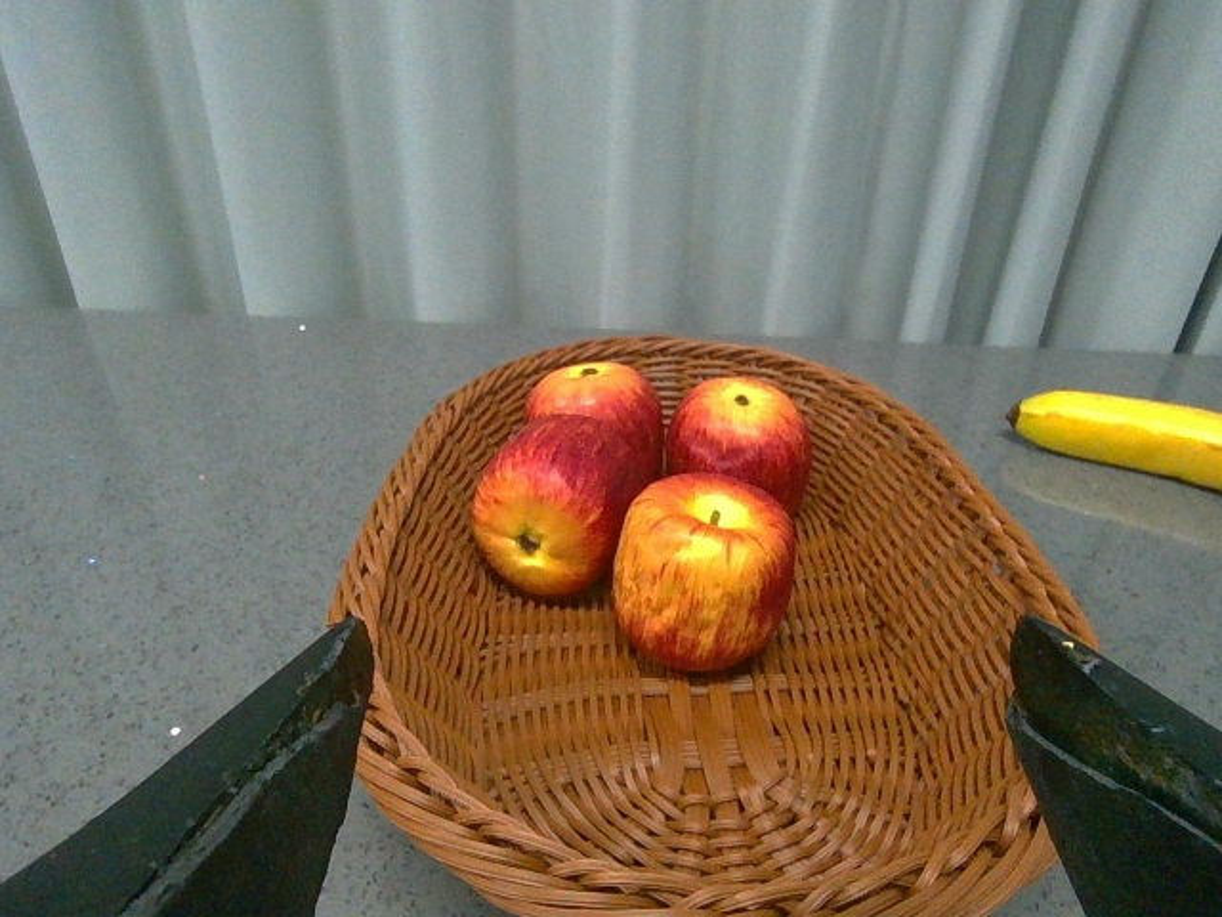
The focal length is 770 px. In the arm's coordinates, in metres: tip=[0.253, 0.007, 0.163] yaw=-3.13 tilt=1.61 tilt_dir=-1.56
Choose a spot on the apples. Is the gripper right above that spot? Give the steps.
Apples: at (705, 570)
Going straight down, the gripper lands: below the picture
Error right in the picture: about 0.026 m
Error up in the picture: about 0.131 m
Picture right, in the arm's axes = (cos(yaw), sin(yaw)) = (cos(-3.13), sin(-3.13)) = (-1.000, -0.012)
Picture up, in the arm's axes = (-sin(yaw), cos(yaw)) = (0.012, -1.000)
Move = error right * picture right + error up * picture up = 0.026 * (-1.000, -0.012) + 0.131 * (0.012, -1.000) = (-0.024, -0.131) m
Goal = tip + move = (0.253, 0.007) + (-0.024, -0.131) = (0.229, -0.124) m
Length of the move = sqrt((-0.024)^2 + (-0.131)^2) = 0.133 m
Lined up (within 0.02 m)? 0.133 >= 0.02, so no
